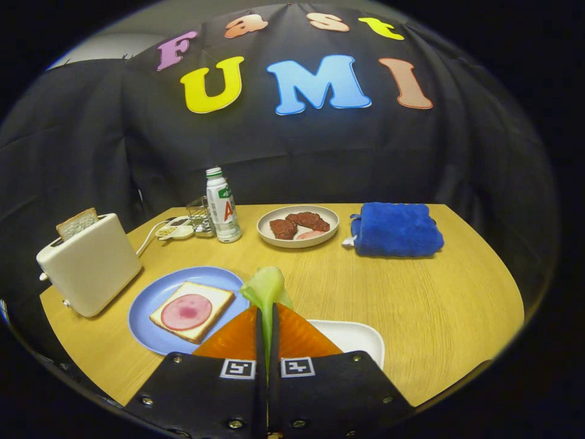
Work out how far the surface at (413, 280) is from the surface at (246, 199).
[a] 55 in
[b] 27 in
b

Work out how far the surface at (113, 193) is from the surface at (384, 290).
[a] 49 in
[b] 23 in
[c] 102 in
a

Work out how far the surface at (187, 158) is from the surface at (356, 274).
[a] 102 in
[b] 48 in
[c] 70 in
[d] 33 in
d

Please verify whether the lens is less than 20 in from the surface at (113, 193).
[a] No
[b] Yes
a

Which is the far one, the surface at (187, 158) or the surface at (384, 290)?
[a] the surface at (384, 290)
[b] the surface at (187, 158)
b

